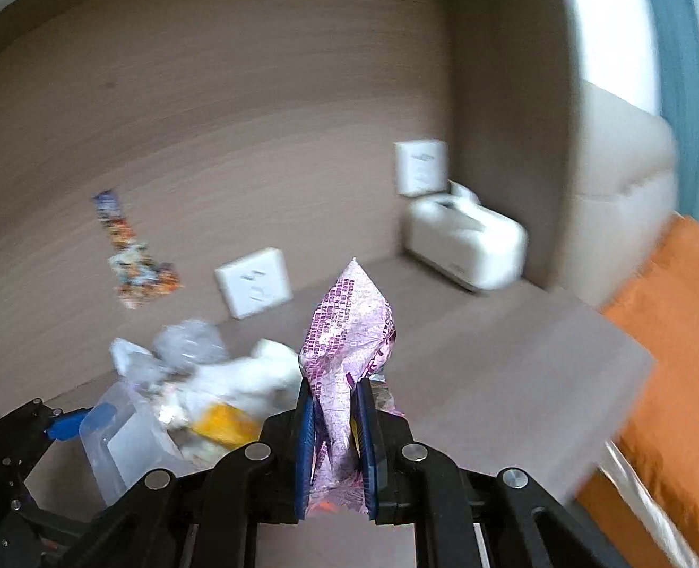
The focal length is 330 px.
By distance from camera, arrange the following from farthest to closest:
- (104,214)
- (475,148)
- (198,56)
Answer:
1. (475,148)
2. (104,214)
3. (198,56)

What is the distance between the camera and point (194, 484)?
0.064 meters

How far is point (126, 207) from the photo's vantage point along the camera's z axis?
31.1 centimetres

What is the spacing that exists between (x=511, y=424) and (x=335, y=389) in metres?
0.246

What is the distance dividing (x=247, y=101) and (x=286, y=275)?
0.818 feet

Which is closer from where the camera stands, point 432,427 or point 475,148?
point 432,427

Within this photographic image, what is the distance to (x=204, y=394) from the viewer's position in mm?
285

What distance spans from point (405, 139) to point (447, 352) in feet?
1.026

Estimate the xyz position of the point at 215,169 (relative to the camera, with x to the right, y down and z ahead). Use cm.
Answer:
(-15.7, -14.0, 34.9)

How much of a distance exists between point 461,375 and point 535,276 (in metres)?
0.226

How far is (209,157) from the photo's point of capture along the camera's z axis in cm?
33.9

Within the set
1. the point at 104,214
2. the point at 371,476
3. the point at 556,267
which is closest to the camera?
the point at 371,476

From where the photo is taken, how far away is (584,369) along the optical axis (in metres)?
0.305

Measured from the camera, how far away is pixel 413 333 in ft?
1.285

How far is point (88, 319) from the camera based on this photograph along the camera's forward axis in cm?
33.4

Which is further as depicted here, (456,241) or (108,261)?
(456,241)

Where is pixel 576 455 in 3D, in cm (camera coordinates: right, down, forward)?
(22.2, 15.6, 22.4)

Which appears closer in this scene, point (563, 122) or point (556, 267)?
point (563, 122)

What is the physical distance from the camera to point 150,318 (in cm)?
38.5

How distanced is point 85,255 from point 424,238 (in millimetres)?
475

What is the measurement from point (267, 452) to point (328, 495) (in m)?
0.041

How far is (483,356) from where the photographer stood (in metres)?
0.347

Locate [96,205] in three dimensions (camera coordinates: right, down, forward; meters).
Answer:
(-0.291, -0.100, 0.288)
